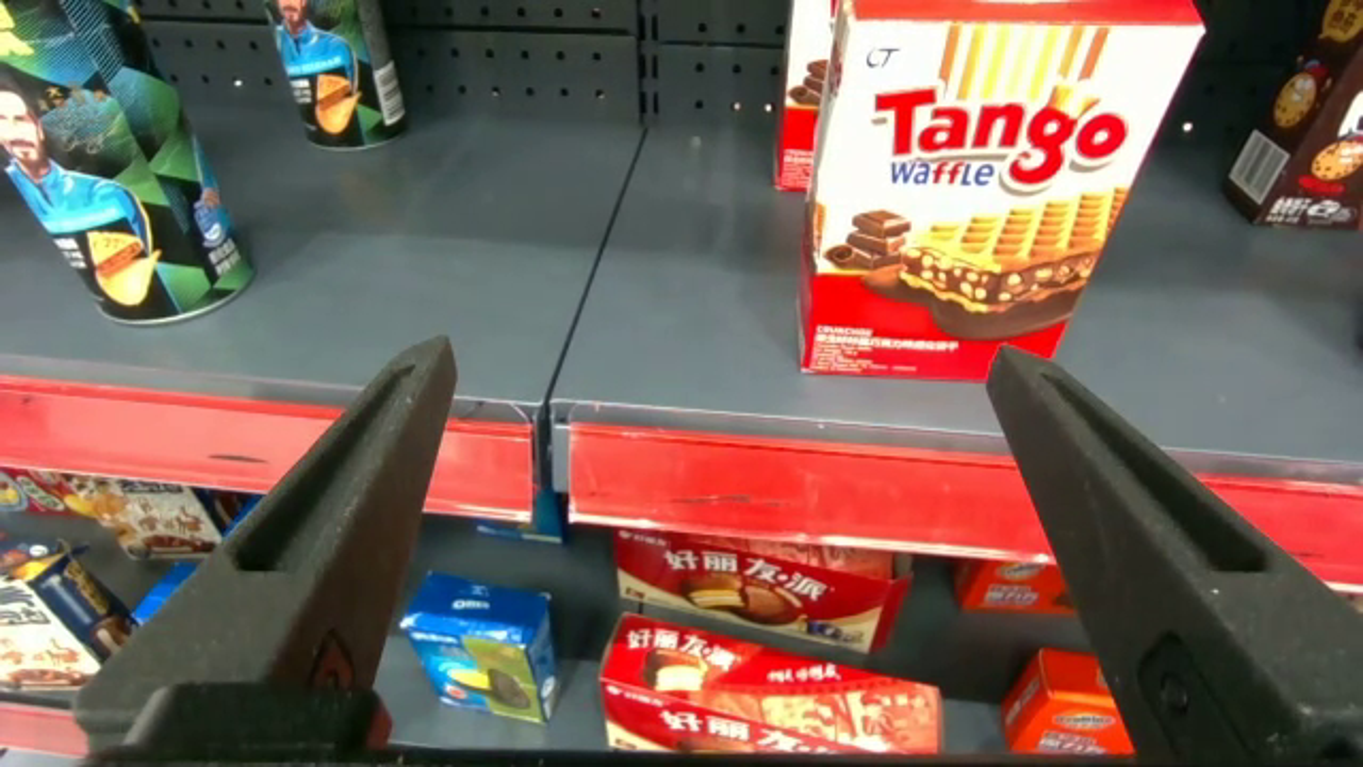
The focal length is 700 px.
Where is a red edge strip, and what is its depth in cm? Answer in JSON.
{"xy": [929, 501], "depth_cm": 26.8}
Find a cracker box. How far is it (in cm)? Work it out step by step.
Position in the image: (995, 99)
Opposite edges: (816, 176), (1127, 193)
Apparent size = √((1127 - 816)² + (193 - 176)²) = 311 px
True size ≈ 10.3 cm
Depth = focal length × true size / apparent size = 700 × 10.3 / 311 = 23.2 cm
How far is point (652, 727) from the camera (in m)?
0.510
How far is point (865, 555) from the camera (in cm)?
56.5
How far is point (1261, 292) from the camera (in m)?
0.336
